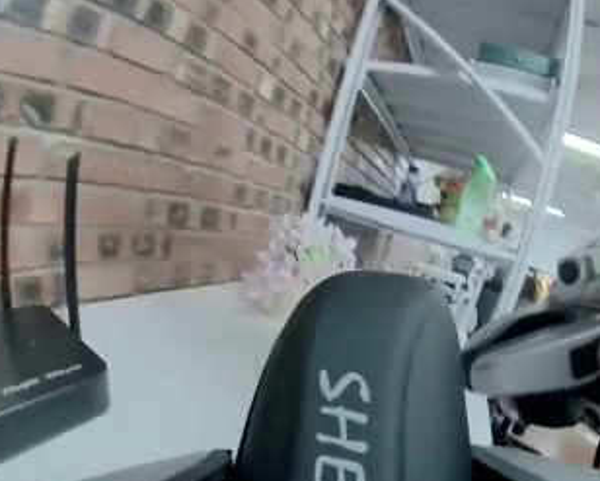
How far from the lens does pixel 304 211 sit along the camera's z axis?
2.958 ft

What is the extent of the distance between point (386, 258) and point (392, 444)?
1.856 meters

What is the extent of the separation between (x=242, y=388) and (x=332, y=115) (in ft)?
2.654

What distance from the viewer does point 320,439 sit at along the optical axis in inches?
2.65

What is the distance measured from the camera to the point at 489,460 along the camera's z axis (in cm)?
6.5

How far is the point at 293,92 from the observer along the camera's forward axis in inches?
28.05

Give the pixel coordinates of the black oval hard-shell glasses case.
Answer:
(357, 392)

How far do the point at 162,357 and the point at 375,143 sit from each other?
3.769ft

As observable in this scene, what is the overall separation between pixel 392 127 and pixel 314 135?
542 millimetres

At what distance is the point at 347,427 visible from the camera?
0.225 feet

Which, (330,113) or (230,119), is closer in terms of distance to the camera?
(230,119)

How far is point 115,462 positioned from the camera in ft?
0.565

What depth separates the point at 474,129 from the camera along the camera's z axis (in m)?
0.940

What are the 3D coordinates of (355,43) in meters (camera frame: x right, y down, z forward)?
(0.143, -0.584, 0.809)

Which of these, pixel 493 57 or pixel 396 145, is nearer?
pixel 493 57

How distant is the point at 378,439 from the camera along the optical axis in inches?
2.57

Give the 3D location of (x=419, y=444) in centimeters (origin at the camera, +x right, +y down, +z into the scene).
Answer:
(3.3, 5.7, 6.5)

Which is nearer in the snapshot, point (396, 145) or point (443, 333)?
point (443, 333)
